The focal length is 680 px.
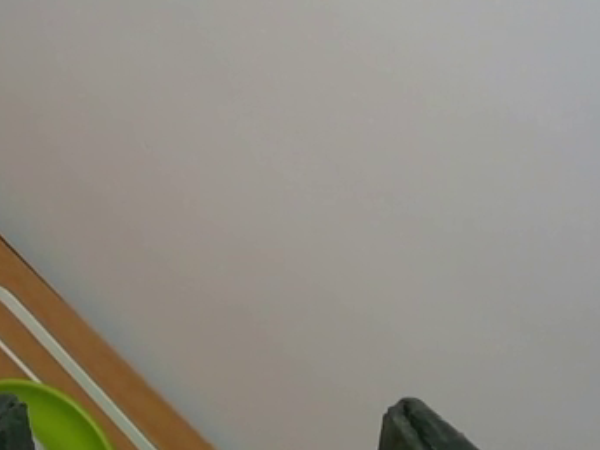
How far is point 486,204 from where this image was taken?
1.801 ft

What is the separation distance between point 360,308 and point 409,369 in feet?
0.208

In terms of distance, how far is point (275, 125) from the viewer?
0.597 m

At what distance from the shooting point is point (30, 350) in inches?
24.12

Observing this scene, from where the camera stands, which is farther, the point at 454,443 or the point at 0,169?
the point at 0,169

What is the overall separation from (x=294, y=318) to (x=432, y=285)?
126 millimetres

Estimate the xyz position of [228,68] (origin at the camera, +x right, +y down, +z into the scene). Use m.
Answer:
(-0.064, -0.140, 0.602)

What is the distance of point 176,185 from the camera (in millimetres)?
642

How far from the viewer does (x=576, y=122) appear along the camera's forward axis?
51.7cm

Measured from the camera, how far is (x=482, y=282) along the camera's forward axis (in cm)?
56.0

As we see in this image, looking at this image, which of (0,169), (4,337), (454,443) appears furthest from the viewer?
(0,169)

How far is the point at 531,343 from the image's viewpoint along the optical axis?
556 millimetres

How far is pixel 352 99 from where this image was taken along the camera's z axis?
570 millimetres

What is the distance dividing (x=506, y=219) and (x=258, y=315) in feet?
0.761

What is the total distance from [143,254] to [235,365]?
0.141 m

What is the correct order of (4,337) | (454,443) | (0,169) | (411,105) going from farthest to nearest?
(0,169), (4,337), (411,105), (454,443)

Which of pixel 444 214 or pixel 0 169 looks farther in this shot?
pixel 0 169

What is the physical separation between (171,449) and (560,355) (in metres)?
0.342

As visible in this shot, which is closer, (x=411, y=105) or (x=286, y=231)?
(x=411, y=105)

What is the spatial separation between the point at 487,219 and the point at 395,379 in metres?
0.157

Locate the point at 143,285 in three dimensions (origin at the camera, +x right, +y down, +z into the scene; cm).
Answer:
(-15.8, 6.1, 67.5)

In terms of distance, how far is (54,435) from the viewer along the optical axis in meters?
0.411

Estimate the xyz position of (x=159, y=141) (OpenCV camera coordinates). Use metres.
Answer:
(-0.135, -0.080, 0.641)
